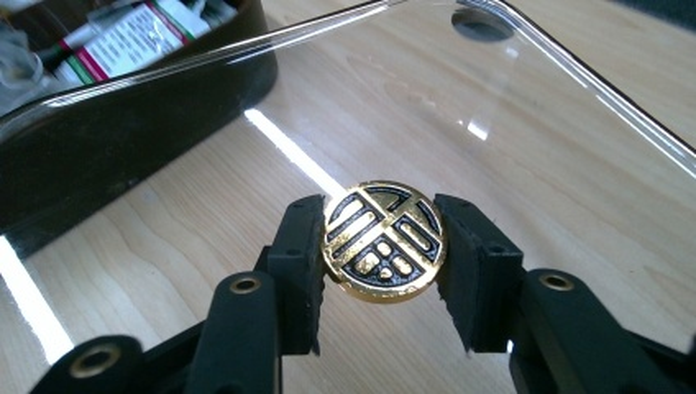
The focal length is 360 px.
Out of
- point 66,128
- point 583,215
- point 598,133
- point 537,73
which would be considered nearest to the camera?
point 66,128

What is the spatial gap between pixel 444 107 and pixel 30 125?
22.0 centimetres

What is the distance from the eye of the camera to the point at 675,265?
17.7cm

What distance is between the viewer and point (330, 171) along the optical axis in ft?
0.703

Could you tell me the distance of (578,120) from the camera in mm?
224

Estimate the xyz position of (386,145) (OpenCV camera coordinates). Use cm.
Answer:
(2.4, -3.2, 22.2)

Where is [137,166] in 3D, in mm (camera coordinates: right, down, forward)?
(-122, -17, 206)

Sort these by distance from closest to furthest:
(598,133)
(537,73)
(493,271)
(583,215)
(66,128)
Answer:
1. (493,271)
2. (66,128)
3. (583,215)
4. (598,133)
5. (537,73)

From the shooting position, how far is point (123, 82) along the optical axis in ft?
0.566

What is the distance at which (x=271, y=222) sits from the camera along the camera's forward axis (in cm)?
19.9

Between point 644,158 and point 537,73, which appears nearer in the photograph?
point 644,158

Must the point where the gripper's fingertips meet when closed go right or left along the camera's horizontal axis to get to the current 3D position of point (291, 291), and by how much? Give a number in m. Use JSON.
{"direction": "left", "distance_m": 0.020}

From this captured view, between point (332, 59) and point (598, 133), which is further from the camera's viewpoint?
point (332, 59)

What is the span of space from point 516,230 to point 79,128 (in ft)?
0.740

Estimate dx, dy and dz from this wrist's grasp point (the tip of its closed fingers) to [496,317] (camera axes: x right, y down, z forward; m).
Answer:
(0.022, 0.019, -0.039)

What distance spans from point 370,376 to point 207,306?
0.087 metres

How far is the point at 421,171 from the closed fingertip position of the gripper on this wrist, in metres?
0.107

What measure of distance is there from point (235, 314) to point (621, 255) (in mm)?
200

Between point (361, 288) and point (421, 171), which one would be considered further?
point (421, 171)

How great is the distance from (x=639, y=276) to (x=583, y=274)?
26 mm

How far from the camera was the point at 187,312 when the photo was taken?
0.582 feet

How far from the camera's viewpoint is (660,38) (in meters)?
0.258

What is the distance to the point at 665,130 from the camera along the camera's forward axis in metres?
0.218

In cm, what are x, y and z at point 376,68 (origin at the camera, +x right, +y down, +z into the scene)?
(2.1, -9.3, 25.7)

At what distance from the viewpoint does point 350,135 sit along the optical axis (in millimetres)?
227

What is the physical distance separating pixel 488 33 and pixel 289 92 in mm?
158

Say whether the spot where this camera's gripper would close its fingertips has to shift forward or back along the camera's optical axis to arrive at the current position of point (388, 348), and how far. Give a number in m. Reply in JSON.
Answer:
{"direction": "forward", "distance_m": 0.052}
